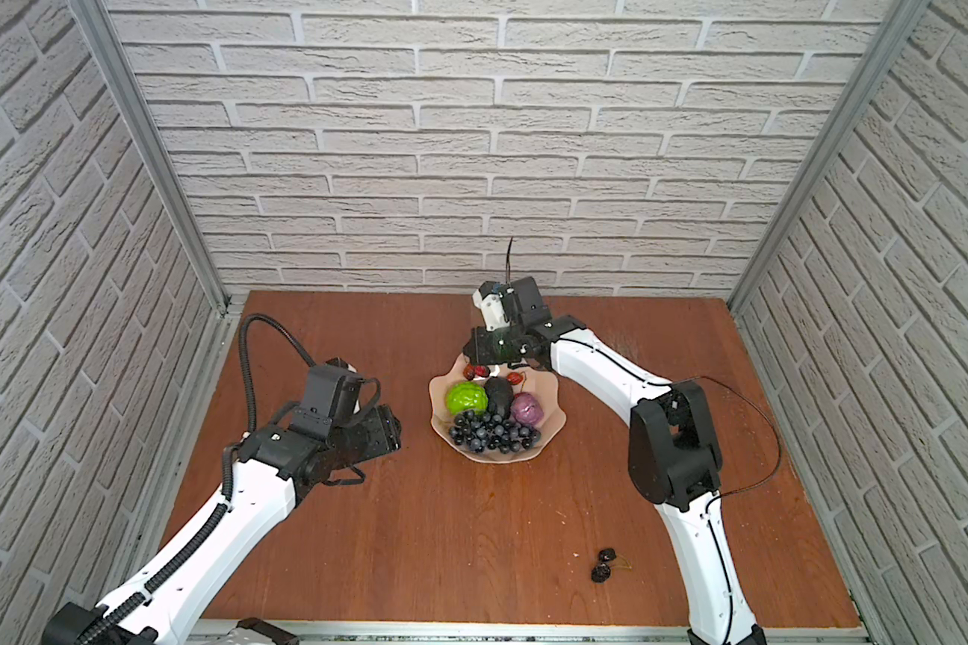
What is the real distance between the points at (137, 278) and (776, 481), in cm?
119.0
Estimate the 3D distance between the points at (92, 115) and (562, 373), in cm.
81.5
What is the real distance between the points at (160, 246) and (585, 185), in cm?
83.1
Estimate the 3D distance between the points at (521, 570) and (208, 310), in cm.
89.6
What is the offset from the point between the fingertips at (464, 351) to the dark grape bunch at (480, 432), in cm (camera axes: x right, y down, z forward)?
2.6, 13.8, -11.1
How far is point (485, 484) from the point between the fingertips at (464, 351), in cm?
24.9
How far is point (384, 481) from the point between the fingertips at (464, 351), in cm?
28.1
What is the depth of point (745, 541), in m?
0.90
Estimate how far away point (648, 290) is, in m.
1.27
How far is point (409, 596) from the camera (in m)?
0.83
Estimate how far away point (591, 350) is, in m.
0.73
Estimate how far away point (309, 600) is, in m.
0.83
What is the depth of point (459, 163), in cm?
102.8
